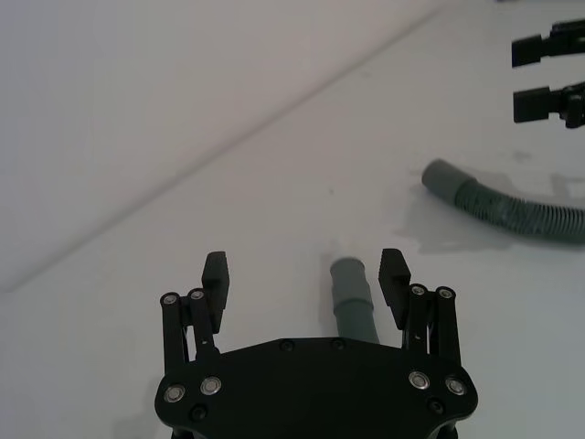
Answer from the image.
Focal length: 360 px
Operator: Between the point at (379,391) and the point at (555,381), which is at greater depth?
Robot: point at (555,381)
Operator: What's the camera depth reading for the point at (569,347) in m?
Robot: 0.224
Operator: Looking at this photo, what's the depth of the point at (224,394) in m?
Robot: 0.091
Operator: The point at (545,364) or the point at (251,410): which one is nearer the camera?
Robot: point at (251,410)
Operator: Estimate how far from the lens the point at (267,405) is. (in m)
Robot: 0.089
